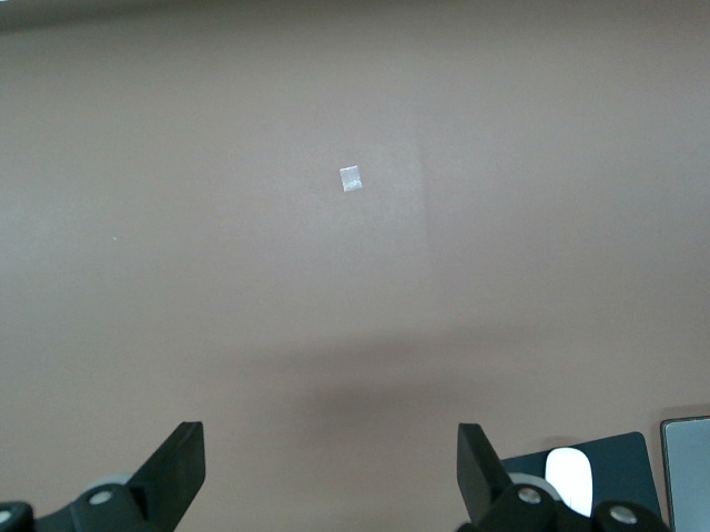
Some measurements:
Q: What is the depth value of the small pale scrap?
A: 55.7 cm
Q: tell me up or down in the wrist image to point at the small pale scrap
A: up
